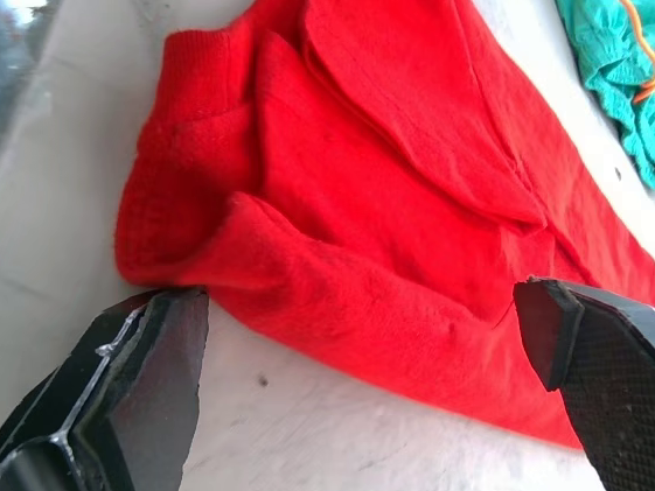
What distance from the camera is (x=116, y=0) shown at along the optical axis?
102 millimetres

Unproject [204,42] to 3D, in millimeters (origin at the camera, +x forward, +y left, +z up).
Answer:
(99, 27, 44)

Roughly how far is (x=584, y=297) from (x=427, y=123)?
0.097m

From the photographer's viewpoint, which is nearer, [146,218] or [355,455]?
[146,218]

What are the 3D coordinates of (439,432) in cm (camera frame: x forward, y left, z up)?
(15.2, -3.7, -6.2)

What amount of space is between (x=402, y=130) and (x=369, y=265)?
56 mm

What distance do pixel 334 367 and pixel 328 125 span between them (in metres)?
0.065

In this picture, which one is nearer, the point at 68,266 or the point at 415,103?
the point at 68,266

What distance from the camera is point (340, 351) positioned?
10.8 centimetres

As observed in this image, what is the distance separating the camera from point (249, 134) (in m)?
0.104

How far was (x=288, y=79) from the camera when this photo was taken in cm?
11.6

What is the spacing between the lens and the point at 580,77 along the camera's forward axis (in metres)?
0.368

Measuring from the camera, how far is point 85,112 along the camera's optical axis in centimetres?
9.2

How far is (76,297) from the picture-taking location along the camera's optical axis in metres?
0.084

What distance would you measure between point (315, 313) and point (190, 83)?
0.055 m

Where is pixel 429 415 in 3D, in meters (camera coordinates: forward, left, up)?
(0.149, -0.033, -0.056)

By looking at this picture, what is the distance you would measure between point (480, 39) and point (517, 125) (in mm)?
46

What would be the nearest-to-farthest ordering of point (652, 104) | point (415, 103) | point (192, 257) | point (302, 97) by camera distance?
point (192, 257), point (302, 97), point (415, 103), point (652, 104)

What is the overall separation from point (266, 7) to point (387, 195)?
0.062 m

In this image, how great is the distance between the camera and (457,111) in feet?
0.603

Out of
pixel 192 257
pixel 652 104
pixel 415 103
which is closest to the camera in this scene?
pixel 192 257

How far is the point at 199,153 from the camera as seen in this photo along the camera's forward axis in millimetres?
92

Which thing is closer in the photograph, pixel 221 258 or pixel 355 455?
pixel 221 258
